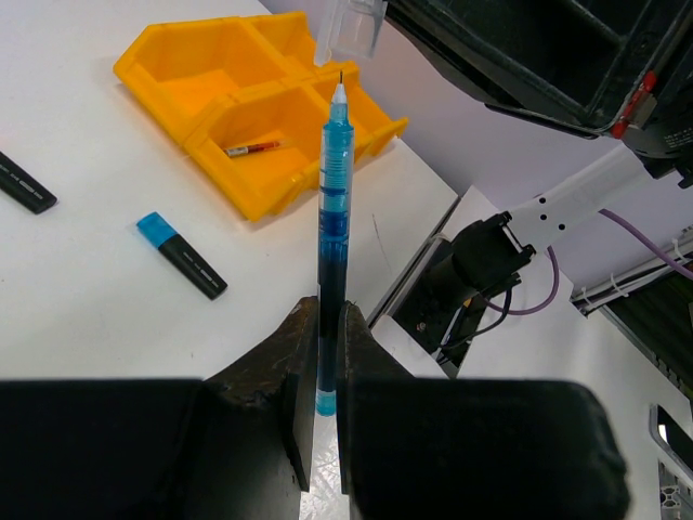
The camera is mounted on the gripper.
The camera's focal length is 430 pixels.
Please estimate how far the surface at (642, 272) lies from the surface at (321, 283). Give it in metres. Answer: 0.753m
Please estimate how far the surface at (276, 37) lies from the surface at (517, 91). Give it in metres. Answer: 0.610m
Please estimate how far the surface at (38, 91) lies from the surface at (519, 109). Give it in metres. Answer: 0.501m
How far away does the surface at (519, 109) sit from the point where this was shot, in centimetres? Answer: 14.1cm
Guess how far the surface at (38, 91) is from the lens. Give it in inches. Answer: 17.3in
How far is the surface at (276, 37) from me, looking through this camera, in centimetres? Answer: 63.8cm
